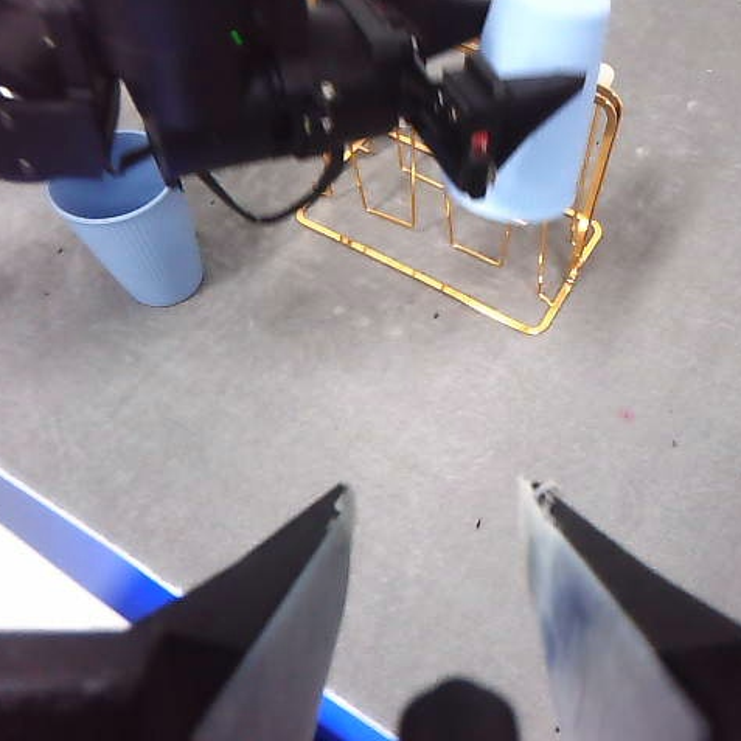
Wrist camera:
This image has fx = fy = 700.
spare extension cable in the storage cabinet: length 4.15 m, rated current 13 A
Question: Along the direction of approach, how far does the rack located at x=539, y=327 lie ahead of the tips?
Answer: 38.1 cm

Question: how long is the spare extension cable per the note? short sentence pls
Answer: The spare extension cable is 4.15 m long.

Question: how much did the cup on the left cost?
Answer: Can't tell from the photo.

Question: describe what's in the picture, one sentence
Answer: A black robot arm holds a light blue cup by a gold wire rack on a gray surface, with another light blue cup at left and an open gripper in the foreground.

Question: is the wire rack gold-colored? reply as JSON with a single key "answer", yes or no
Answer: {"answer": "yes"}

